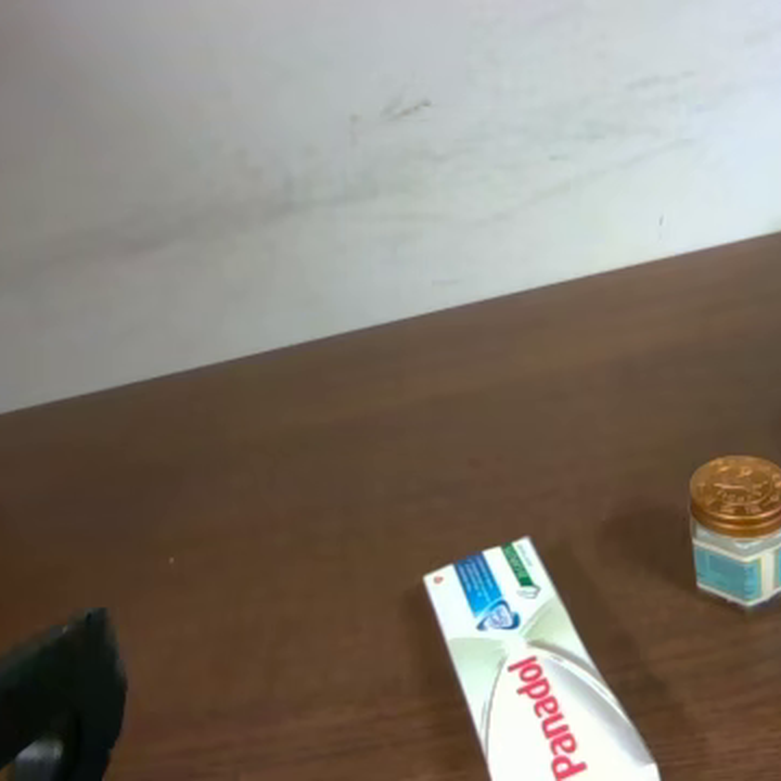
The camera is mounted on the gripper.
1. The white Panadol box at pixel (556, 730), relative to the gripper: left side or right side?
Right.
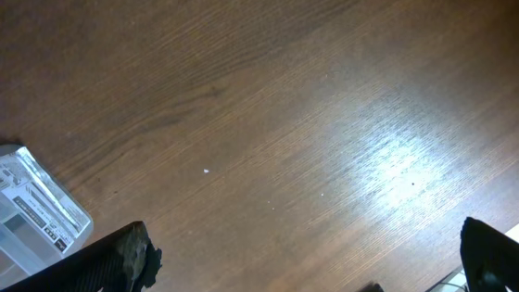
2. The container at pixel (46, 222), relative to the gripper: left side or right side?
Left.
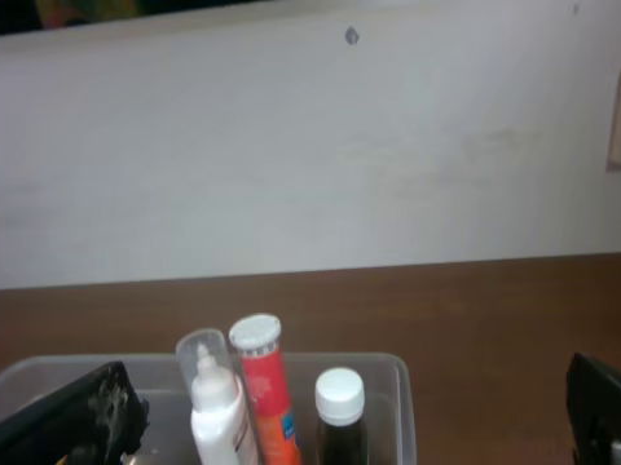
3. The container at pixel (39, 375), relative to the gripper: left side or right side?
Left.
